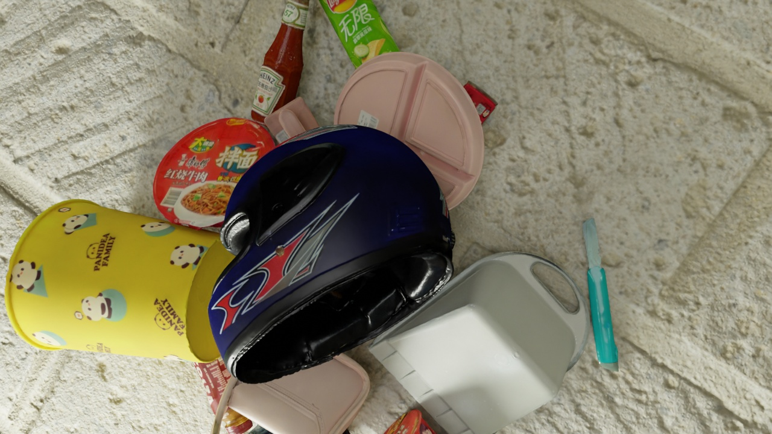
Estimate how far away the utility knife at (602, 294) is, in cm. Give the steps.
Edges: (586, 220), (609, 370)
Real size across the view ~ 20.9 cm
Apparent size = sqrt((609 - 586)**2 + (370 - 220)**2) = 152 px
Focal length ~ 550 px
Distance = focal length * real size / apparent size = 550 * 20.9 / 152 = 75.6 cm
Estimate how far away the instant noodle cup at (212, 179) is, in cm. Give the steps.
Edges: (241, 118), (171, 223)
Real size across the view ~ 18.8 cm
Apparent size = sqrt((241 - 171)**2 + (223 - 118)**2) = 126 px
Distance = focal length * real size / apparent size = 550 * 18.8 / 126 = 82.1 cm
